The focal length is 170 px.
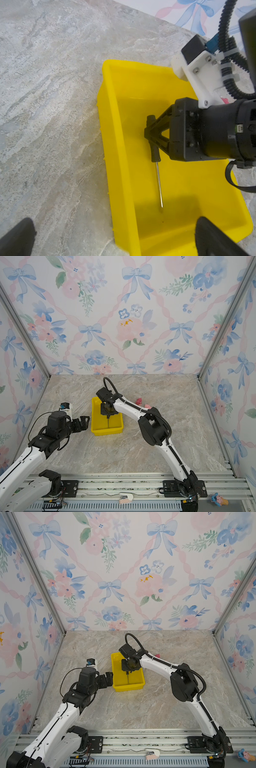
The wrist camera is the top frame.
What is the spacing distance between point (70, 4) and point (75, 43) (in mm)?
109

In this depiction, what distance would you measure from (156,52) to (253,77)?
31.1 centimetres

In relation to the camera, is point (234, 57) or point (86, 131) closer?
point (234, 57)

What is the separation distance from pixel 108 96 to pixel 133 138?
99 mm

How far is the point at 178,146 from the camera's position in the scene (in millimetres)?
185

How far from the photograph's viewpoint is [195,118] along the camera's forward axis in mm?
189

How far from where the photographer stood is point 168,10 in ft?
1.601

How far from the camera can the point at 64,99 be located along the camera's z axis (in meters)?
0.268

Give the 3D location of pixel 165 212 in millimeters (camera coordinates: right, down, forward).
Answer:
(57, 122, 261)

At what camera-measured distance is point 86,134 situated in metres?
0.260

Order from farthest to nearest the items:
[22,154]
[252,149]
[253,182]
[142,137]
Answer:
[253,182], [142,137], [22,154], [252,149]

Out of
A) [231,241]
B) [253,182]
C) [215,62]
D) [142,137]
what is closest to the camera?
[231,241]

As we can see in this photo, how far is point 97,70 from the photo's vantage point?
319mm

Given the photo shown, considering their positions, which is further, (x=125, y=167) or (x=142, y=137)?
(x=142, y=137)

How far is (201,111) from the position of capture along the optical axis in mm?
195

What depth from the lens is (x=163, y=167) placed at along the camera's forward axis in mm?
291

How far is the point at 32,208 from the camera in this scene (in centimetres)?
19.4

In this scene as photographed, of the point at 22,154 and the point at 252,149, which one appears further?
the point at 22,154

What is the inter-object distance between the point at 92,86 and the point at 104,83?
5.9 centimetres

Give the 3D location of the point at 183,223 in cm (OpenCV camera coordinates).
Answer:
(8.5, 13.9, 26.6)

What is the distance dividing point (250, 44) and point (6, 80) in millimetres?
296

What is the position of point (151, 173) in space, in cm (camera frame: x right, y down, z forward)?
(3.6, 7.0, 27.8)

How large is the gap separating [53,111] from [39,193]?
4.47 inches
